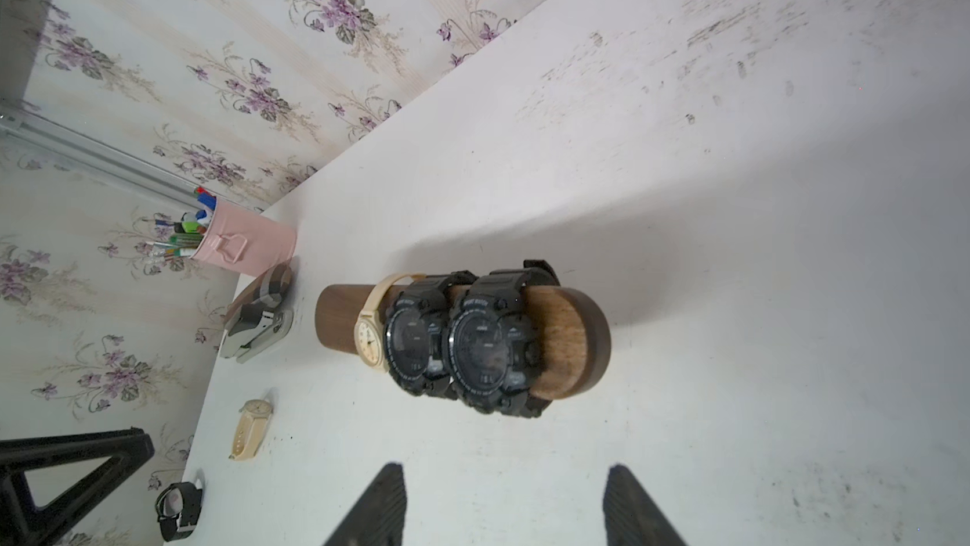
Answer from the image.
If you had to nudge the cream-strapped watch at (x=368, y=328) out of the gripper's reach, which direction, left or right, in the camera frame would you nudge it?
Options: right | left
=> left
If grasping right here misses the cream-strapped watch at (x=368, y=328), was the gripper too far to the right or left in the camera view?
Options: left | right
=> right
